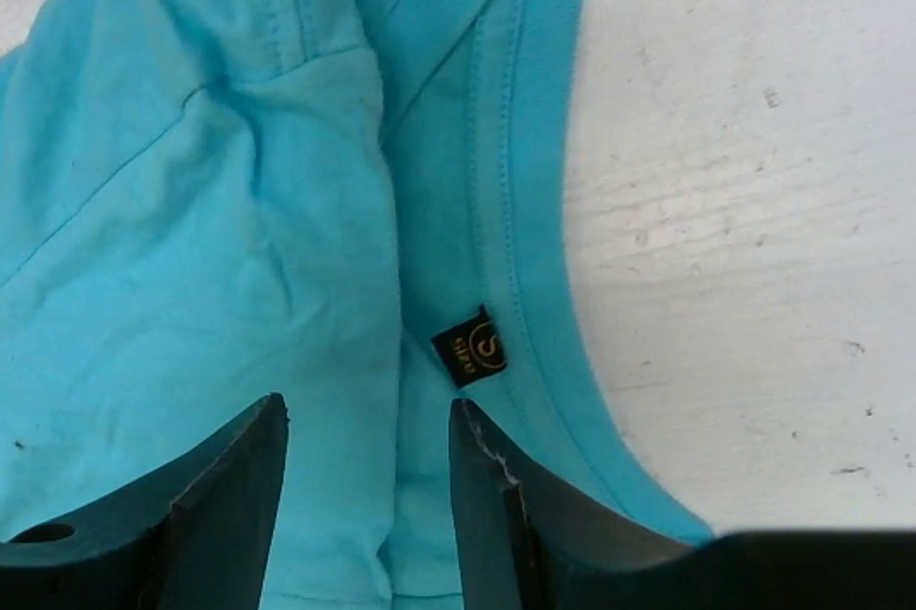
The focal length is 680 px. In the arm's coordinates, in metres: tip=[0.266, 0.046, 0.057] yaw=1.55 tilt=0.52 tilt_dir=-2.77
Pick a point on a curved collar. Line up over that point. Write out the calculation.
Curved collar: pixel (531, 225)
Where the gripper would land: (397, 356)
Offset right in the picture ≈ 0.031 m
Offset up in the picture ≈ 0.035 m
Picture right, in the arm's axes = (cos(yaw), sin(yaw)) = (cos(1.55), sin(1.55)) = (0.021, 1.000)
Picture up, in the arm's axes = (-sin(yaw), cos(yaw)) = (-1.000, 0.021)
Move = offset right × picture right + offset up × picture up = 0.031 × (0.021, 1.000) + 0.035 × (-1.000, 0.021) = (-0.034, 0.032) m
Goal = tip + move = (0.266, 0.046) + (-0.034, 0.032) = (0.232, 0.078) m
Length of the move = √((-0.034)² + 0.032²) = 0.047 m
Lined up already (within 0.02 m)? 0.047 ≥ 0.02, so no
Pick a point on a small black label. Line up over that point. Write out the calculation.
Small black label: pixel (471, 346)
Where the gripper would land: (397, 356)
Offset right in the picture ≈ 0.019 m
Offset up in the picture ≈ 0.002 m
Picture right, in the arm's axes = (cos(yaw), sin(yaw)) = (cos(1.55), sin(1.55)) = (0.021, 1.000)
Picture up, in the arm's axes = (-sin(yaw), cos(yaw)) = (-1.000, 0.021)
Move = offset right × picture right + offset up × picture up = 0.019 × (0.021, 1.000) + 0.002 × (-1.000, 0.021) = (-0.002, 0.019) m
Goal = tip + move = (0.266, 0.046) + (-0.002, 0.019) = (0.264, 0.065) m
Length of the move = √((-0.002)² + 0.019²) = 0.019 m
Lined up already (within 0.02 m)? 0.019 < 0.02, so yes
